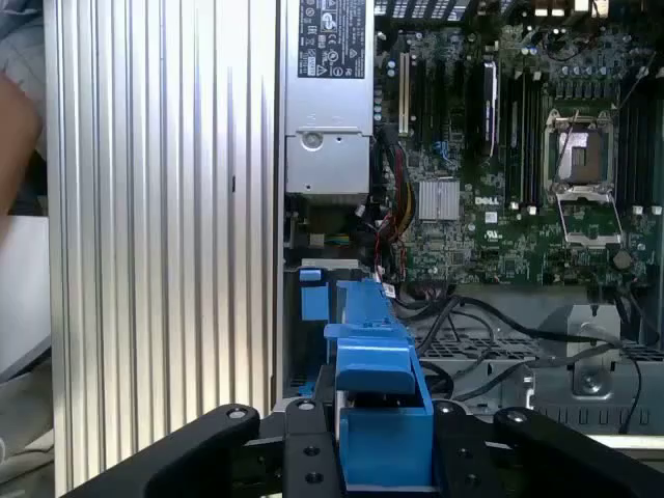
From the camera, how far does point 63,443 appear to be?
0.476 meters

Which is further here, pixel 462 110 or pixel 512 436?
pixel 462 110

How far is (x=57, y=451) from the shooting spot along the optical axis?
477 millimetres

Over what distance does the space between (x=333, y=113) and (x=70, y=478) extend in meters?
0.510

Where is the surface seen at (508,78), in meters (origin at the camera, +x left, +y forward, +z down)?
(-0.192, 0.441, -0.191)

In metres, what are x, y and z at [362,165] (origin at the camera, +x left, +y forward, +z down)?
(-0.024, 0.309, -0.067)

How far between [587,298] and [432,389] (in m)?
0.234

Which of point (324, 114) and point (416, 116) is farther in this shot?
point (416, 116)

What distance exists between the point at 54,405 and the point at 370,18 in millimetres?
528

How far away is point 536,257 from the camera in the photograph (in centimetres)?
46.0

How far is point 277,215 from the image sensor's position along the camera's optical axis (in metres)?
0.310

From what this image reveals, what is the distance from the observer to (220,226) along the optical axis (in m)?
0.471

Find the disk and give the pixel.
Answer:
(379, 410)

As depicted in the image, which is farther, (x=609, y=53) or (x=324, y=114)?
(x=609, y=53)

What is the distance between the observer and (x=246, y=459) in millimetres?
100

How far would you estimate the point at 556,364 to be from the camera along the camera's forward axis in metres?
0.348

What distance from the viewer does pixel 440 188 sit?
1.468 ft

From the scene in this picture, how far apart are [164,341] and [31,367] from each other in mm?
192
